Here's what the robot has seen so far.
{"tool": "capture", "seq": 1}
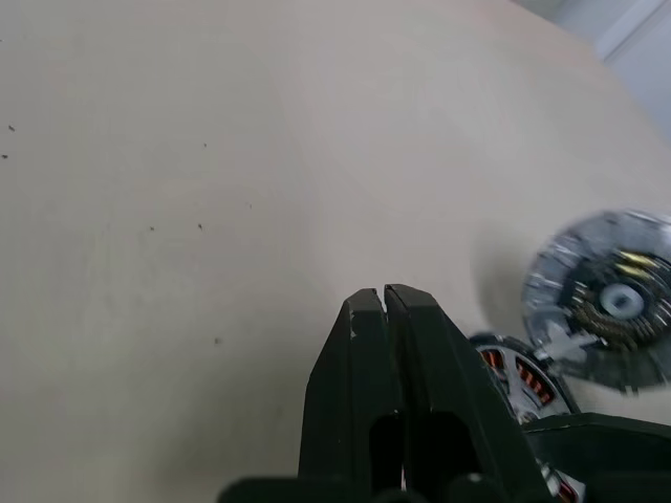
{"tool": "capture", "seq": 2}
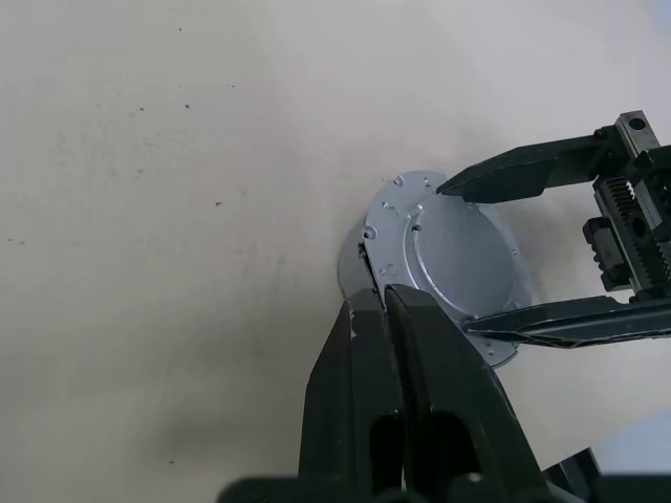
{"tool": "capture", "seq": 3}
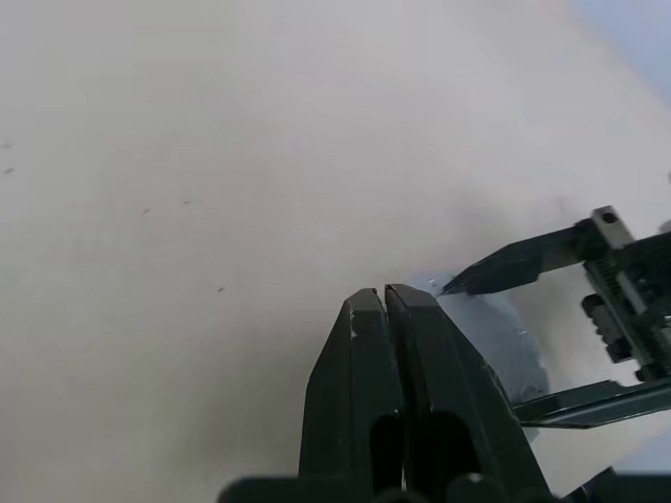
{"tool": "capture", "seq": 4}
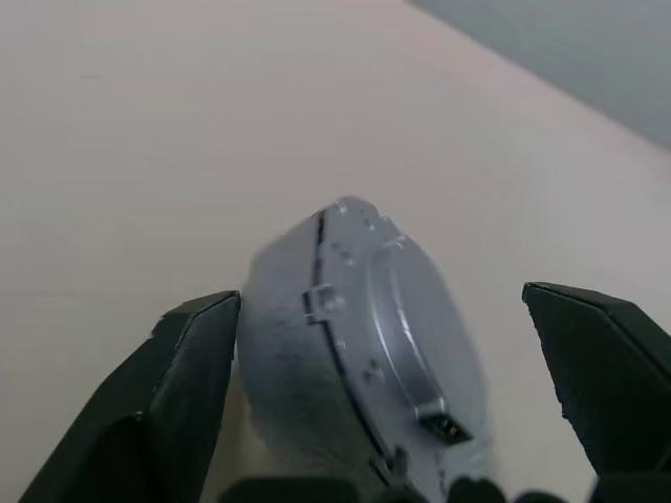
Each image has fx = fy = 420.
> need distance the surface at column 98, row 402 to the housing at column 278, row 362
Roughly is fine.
~3 cm
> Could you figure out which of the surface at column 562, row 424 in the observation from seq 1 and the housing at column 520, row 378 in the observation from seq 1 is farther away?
the housing at column 520, row 378 in the observation from seq 1
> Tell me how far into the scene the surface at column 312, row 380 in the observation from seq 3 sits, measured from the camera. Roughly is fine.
~7 cm
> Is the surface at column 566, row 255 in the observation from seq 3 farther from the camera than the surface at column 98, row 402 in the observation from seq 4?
yes
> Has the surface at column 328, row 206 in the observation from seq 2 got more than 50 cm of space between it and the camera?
no
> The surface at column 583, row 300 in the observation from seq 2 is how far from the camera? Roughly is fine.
~15 cm
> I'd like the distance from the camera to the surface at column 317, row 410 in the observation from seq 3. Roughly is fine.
~6 cm
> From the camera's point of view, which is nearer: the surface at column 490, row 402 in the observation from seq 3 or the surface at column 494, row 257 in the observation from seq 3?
the surface at column 490, row 402 in the observation from seq 3
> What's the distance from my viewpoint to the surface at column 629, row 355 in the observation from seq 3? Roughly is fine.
~18 cm
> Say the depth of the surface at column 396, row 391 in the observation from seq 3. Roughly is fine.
~6 cm
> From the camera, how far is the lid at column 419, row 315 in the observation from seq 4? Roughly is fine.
~9 cm
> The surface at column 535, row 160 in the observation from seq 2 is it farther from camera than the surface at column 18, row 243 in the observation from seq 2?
yes
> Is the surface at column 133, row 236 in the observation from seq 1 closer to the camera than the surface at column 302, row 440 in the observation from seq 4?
no
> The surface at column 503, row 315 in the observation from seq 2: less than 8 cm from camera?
no
